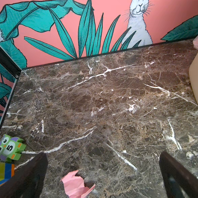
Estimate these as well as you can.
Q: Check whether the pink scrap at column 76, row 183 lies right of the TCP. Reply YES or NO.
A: NO
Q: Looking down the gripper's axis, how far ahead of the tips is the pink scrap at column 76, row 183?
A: ~7.8 centimetres
